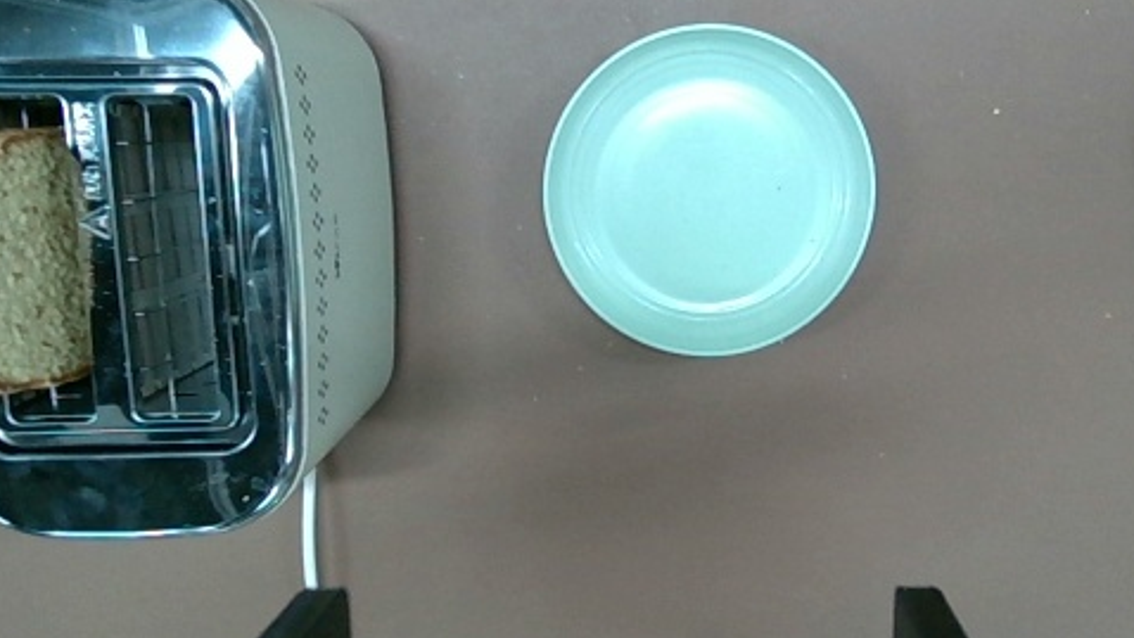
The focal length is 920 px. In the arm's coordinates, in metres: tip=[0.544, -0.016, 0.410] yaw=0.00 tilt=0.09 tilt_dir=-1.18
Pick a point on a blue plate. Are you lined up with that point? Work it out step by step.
Blue plate: at (710, 176)
Spot straight below the gripper: (643, 244)
Offset right in the image ≈ 0.042 m
Offset up in the image ≈ 0.041 m
Image right, in the arm's axes = (cos(yaw), sin(yaw)) = (cos(0.00), sin(0.00)) = (1.000, 0.000)
Image up, in the arm's axes = (-sin(yaw), cos(yaw)) = (0.000, 1.000)
Move = offset right × image right + offset up × image up = 0.042 × (1.000, 0.000) + 0.041 × (0.000, 1.000) = (0.042, 0.041) m
Goal = tip + move = (0.544, -0.016) + (0.042, 0.041) = (0.586, 0.025) m
Distance to move = √(0.042² + 0.041²) = 0.059 m
Lined up (within 0.02 m)? 0.059 ≥ 0.02, so no
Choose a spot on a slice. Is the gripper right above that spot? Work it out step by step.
Slice: at (3, 259)
Spot straight below the gripper: (643, 244)
Offset right in the image ≈ -0.251 m
Offset up in the image ≈ 0.032 m
Image right, in the arm's axes = (cos(yaw), sin(yaw)) = (cos(0.00), sin(0.00)) = (1.000, 0.000)
Image up, in the arm's axes = (-sin(yaw), cos(yaw)) = (0.000, 1.000)
Move = offset right × image right + offset up × image up = -0.251 × (1.000, 0.000) + 0.032 × (0.000, 1.000) = (-0.251, 0.032) m
Goal = tip + move = (0.544, -0.016) + (-0.251, 0.032) = (0.293, 0.016) m
Distance to move = √((-0.251)² + 0.032²) = 0.253 m
Lined up (within 0.02 m)? 0.253 ≥ 0.02, so no
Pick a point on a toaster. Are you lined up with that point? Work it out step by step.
Toaster: at (214, 105)
Spot straight below the gripper: (643, 244)
Offset right in the image ≈ -0.174 m
Offset up in the image ≈ 0.090 m
Image right, in the arm's axes = (cos(yaw), sin(yaw)) = (cos(0.00), sin(0.00)) = (1.000, 0.000)
Image up, in the arm's axes = (-sin(yaw), cos(yaw)) = (0.000, 1.000)
Move = offset right × image right + offset up × image up = -0.174 × (1.000, 0.000) + 0.090 × (0.000, 1.000) = (-0.174, 0.090) m
Goal = tip + move = (0.544, -0.016) + (-0.174, 0.090) = (0.370, 0.074) m
Distance to move = √((-0.174)² + 0.090²) = 0.196 m
Lined up (within 0.02 m)? 0.196 ≥ 0.02, so no
